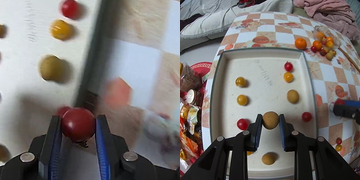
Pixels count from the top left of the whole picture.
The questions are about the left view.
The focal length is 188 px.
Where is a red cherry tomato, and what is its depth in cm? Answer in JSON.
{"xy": [79, 122], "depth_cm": 11.2}
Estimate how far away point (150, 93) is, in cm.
18.1
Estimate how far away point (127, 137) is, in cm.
18.3
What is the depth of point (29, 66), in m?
0.228
